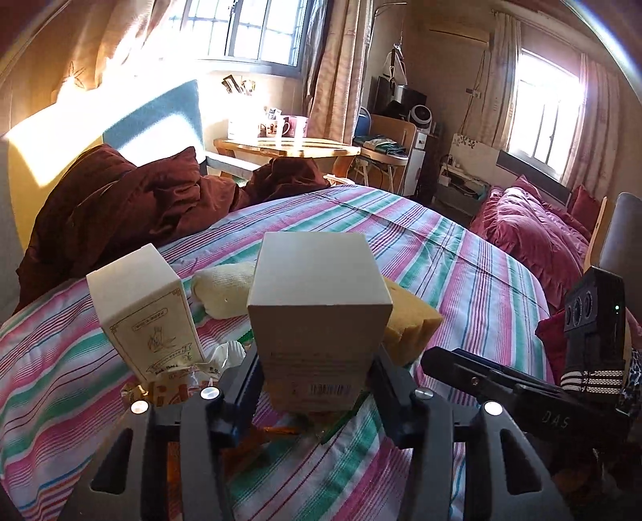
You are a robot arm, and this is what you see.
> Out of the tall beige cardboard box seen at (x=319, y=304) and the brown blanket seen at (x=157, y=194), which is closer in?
The tall beige cardboard box, it seems.
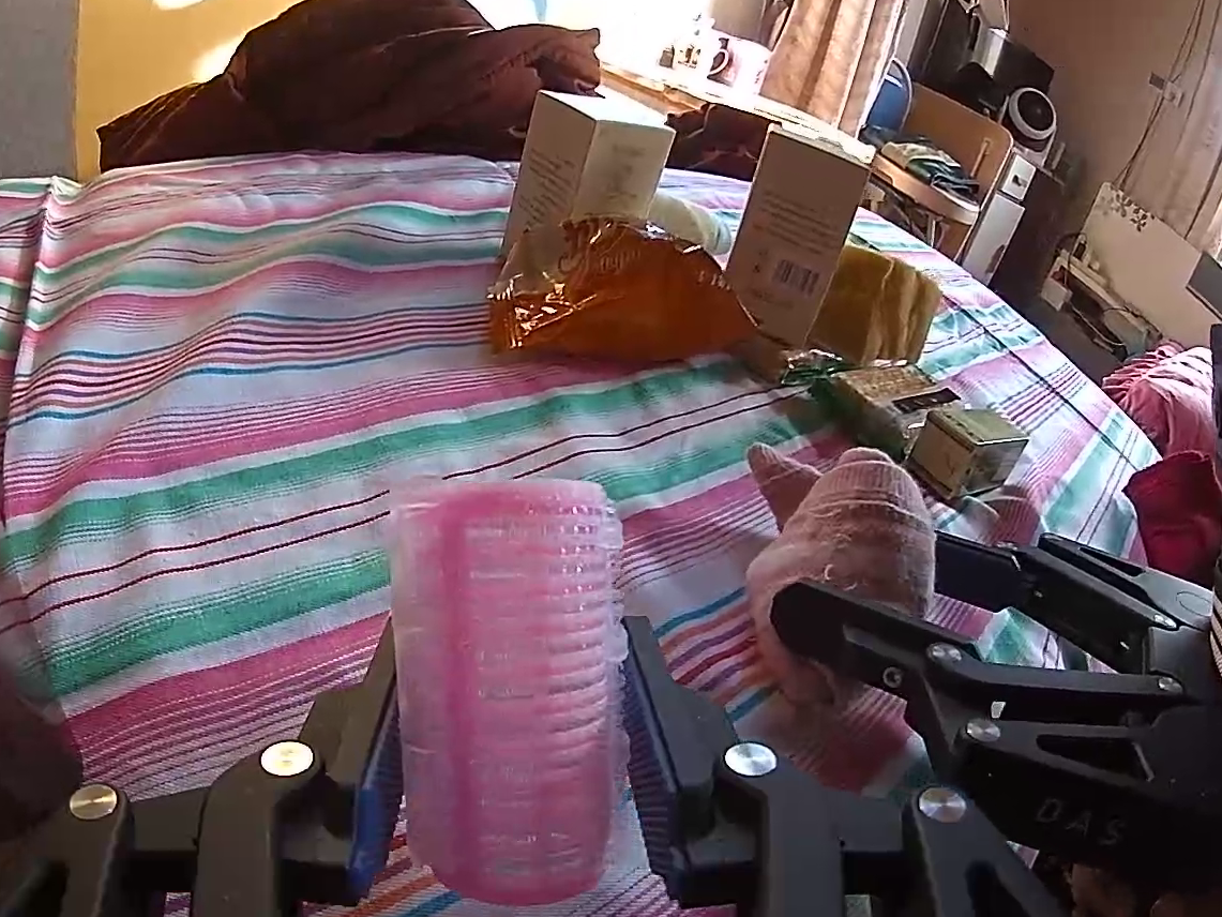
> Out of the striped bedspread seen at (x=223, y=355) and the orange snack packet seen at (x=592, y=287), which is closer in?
The striped bedspread, it seems.
